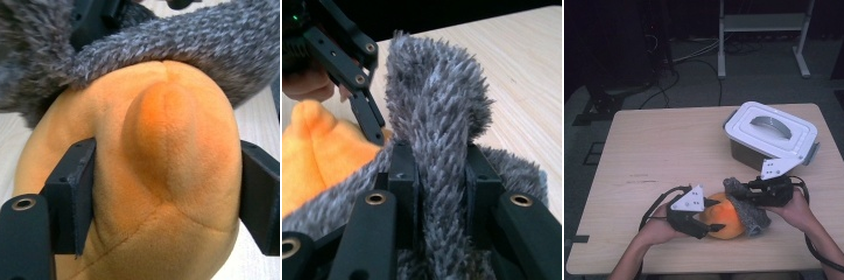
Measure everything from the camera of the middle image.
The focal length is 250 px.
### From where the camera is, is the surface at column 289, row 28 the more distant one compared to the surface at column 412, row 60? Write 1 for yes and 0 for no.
1

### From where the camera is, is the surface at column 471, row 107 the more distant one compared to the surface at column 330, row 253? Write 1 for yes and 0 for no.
1

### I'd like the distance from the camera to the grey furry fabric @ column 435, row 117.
0.084 m

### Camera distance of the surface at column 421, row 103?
0.087 m

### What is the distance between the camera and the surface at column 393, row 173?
0.075 m

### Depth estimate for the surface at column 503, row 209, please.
0.068 m

